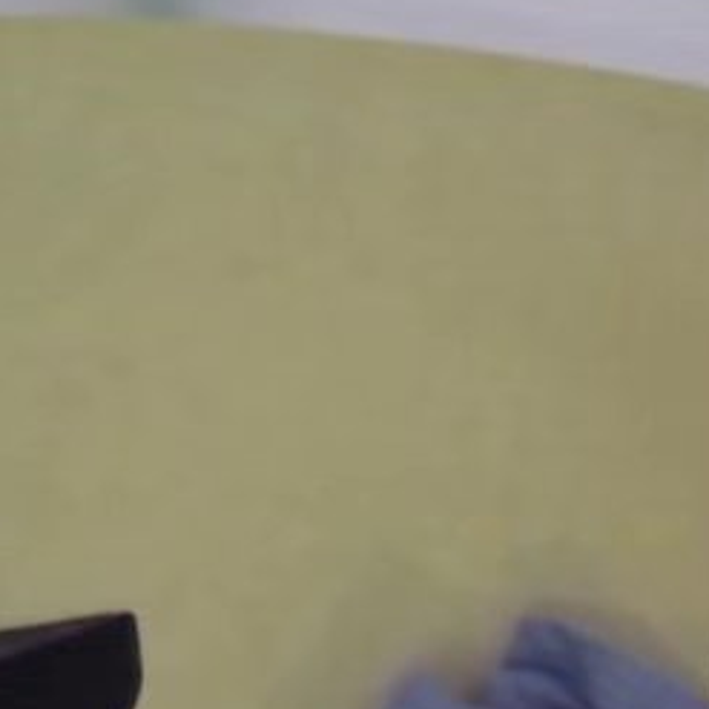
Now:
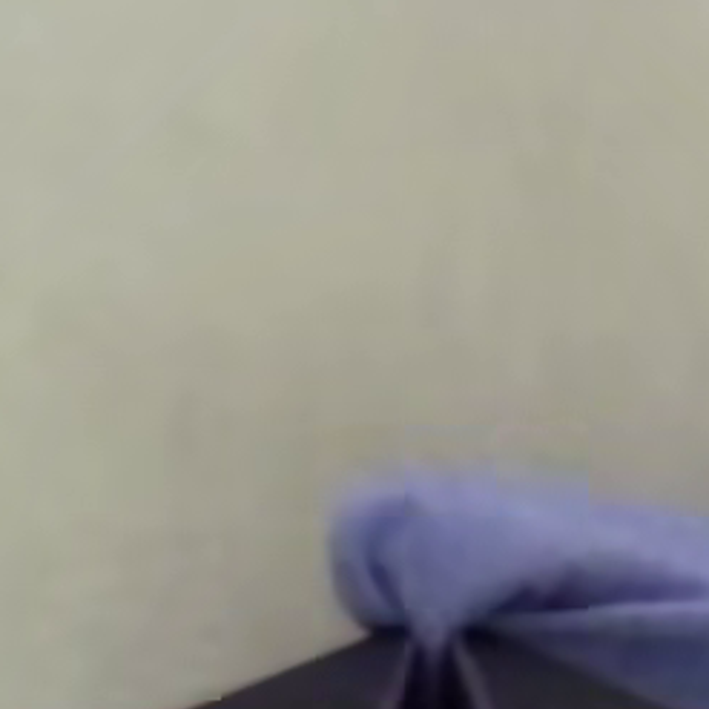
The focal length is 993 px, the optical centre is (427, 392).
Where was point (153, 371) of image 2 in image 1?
[507, 452]
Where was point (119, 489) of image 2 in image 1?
[480, 511]
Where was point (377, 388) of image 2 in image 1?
[627, 479]
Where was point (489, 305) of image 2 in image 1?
[696, 441]
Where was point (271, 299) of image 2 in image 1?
[575, 422]
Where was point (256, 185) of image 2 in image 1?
[574, 356]
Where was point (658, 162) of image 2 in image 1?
out of view
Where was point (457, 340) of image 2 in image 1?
[675, 458]
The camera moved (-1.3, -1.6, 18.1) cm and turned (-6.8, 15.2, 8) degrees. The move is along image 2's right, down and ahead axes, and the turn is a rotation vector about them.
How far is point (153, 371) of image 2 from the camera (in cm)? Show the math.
In image 1: (507, 452)
Lens distortion: too large to triangulate
Estimated depth ≈ 21.1 cm
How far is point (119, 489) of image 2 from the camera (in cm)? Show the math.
In image 1: (480, 511)
Lens distortion: too large to triangulate
Estimated depth ≈ 20.1 cm
